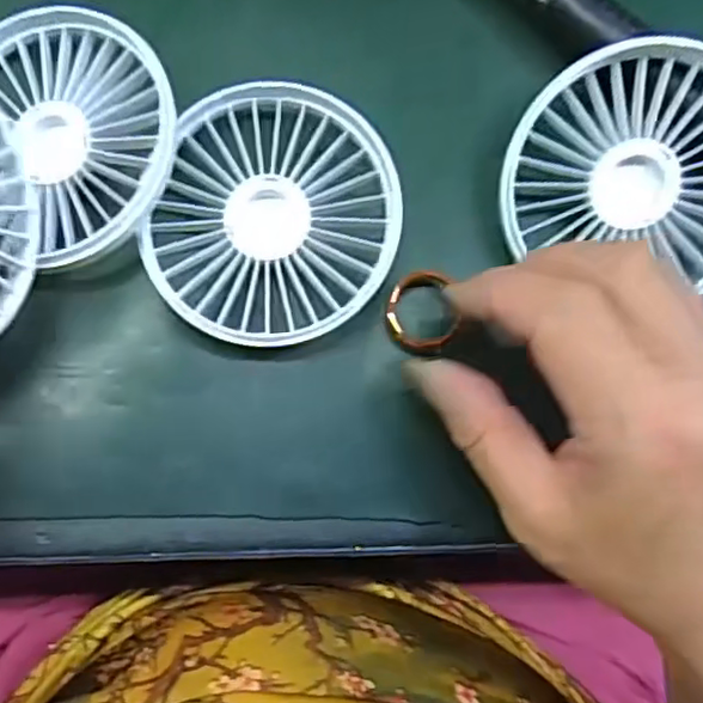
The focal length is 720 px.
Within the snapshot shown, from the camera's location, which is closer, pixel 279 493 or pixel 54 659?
pixel 279 493

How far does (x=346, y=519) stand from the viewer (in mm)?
263

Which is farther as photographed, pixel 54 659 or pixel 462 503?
pixel 54 659

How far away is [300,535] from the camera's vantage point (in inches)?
10.23

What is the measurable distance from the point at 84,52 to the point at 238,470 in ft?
0.509

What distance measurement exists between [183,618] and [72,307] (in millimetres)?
151

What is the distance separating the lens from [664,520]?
0.682ft

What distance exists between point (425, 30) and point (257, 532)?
19.4 centimetres

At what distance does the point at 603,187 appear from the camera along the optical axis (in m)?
0.284

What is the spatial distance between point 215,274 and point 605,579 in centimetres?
16.0

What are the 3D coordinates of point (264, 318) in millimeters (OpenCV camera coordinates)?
(-32, -9, 258)

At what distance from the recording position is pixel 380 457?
0.874ft

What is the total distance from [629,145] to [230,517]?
0.188 metres

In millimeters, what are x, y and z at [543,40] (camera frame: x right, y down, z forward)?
(62, -104, 290)

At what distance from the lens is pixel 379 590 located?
359 millimetres

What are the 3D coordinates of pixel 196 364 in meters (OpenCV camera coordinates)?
(-0.057, 0.006, 0.259)

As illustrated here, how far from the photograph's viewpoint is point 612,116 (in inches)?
11.27

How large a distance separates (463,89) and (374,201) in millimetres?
58

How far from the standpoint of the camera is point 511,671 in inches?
12.49

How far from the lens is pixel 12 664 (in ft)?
1.155
